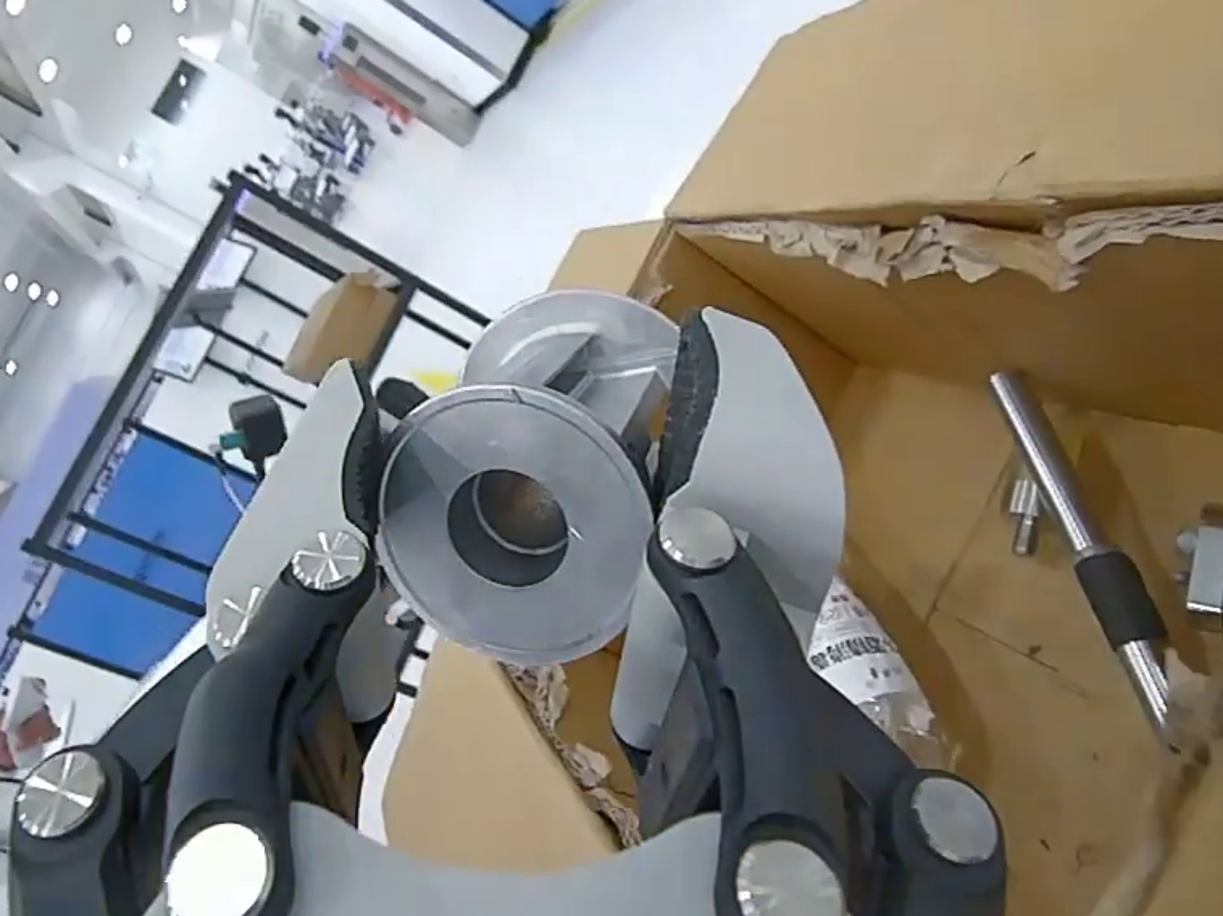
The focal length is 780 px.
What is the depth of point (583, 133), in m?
3.509
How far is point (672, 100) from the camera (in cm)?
280.4
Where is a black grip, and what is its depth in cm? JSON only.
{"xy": [1115, 592], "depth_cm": 26.6}
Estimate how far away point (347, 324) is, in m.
1.496
